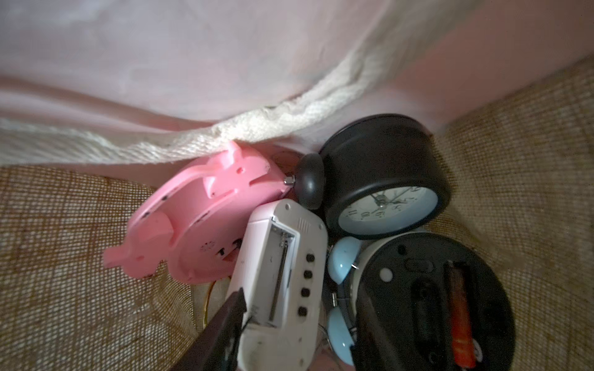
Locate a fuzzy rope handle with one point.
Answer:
(257, 128)

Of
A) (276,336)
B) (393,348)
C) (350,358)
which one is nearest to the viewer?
(393,348)

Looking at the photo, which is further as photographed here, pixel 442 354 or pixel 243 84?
pixel 442 354

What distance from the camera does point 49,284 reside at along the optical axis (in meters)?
0.105

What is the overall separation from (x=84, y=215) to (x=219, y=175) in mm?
91

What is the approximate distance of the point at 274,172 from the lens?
12.8 centimetres

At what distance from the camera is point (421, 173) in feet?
0.386

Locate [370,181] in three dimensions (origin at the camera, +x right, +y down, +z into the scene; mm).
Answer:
(43, -2, 120)

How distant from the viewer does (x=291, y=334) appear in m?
0.108

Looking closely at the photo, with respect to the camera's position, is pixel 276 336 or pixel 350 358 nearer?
pixel 276 336

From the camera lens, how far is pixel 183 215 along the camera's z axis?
4.56 inches

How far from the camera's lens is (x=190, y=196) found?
11.2cm

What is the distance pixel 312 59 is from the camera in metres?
0.064

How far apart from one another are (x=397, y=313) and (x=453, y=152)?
0.105m

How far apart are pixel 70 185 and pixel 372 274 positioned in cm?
18.1

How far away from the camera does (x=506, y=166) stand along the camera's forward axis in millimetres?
112

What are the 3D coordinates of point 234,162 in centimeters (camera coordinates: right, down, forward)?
(-3.0, -1.0, 10.3)
